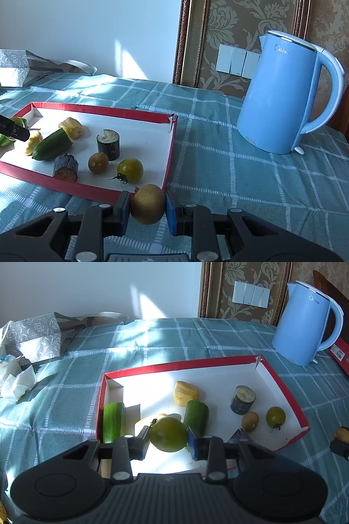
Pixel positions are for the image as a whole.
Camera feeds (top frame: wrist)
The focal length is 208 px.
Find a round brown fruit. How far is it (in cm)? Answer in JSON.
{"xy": [148, 202], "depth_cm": 12.6}
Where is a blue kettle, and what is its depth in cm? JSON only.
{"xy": [284, 92], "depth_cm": 31.2}
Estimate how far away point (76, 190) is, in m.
0.247
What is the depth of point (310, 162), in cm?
34.7
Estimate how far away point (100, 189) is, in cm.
23.2
